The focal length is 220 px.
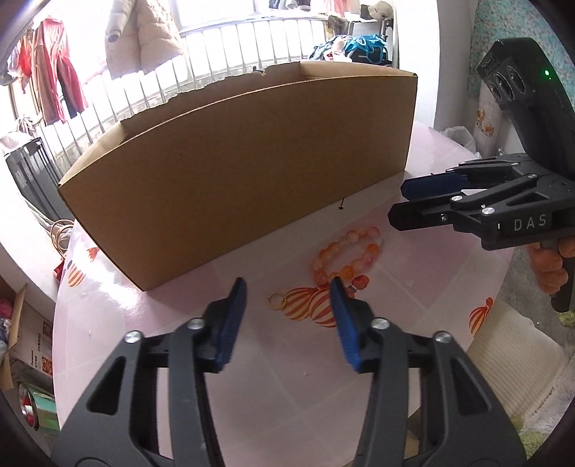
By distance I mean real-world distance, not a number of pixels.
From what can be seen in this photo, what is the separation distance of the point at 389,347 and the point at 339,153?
0.141 metres

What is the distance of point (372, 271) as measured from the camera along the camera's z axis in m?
0.146

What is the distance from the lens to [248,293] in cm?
14.7

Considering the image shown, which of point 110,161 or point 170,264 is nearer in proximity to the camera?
point 110,161

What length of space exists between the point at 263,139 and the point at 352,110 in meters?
0.071

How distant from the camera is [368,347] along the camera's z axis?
6.8cm

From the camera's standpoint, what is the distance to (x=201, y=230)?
14.5cm

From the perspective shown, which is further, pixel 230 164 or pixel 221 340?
pixel 230 164

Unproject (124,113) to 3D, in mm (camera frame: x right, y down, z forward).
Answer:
(-1338, -944, 1231)

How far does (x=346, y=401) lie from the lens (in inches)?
3.53

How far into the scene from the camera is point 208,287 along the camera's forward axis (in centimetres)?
15.3

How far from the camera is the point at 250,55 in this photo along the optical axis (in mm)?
1456

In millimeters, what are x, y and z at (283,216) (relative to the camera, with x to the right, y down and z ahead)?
(-5, -10, 177)

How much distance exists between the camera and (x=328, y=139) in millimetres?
147

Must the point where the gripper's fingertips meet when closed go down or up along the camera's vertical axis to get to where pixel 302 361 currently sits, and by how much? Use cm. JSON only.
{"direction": "down", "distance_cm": 4.1}

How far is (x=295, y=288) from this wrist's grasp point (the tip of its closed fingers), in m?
0.016

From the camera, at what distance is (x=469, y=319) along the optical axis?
10.4 cm

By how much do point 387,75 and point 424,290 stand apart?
6.40 inches

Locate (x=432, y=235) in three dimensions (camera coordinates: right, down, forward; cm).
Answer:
(12.2, 0.5, 15.9)

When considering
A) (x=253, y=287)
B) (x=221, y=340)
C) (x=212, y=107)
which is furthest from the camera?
(x=253, y=287)

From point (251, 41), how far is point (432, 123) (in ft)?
5.187

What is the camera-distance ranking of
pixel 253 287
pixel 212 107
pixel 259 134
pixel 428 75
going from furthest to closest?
1. pixel 428 75
2. pixel 253 287
3. pixel 259 134
4. pixel 212 107

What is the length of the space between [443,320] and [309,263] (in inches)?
4.14

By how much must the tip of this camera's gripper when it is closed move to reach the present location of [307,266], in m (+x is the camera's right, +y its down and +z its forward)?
(0.013, -0.009, 0.026)

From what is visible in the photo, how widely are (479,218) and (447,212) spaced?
21 mm

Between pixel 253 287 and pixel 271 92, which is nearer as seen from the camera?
pixel 271 92

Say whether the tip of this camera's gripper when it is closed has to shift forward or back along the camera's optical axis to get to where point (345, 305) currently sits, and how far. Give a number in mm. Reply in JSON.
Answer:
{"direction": "back", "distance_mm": 38}
